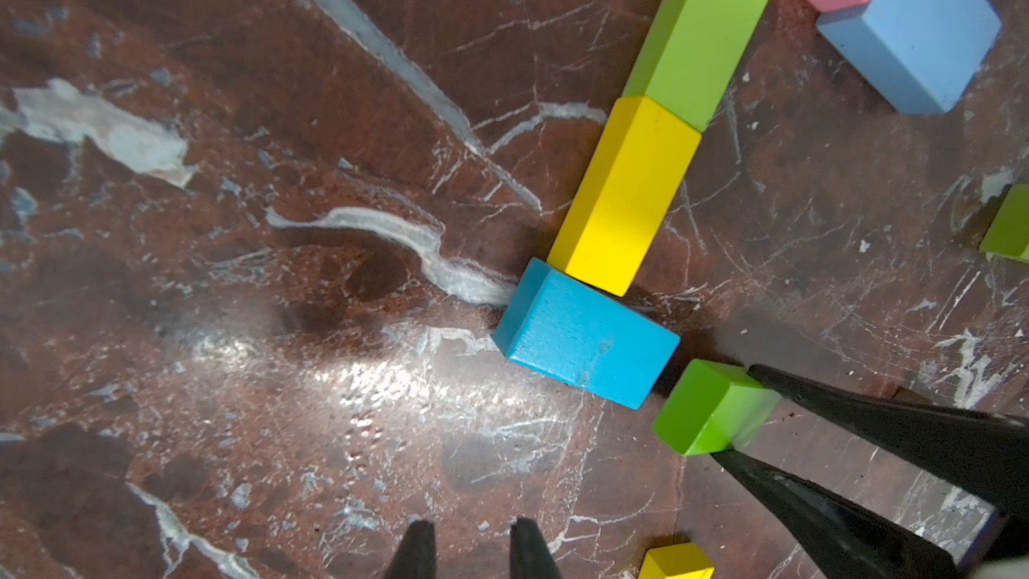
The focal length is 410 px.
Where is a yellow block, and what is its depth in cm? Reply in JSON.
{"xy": [649, 142], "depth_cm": 11.8}
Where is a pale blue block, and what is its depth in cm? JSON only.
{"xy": [568, 331], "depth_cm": 12.9}
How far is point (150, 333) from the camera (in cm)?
10.8
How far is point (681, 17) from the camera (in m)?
0.108
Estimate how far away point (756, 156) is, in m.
0.146
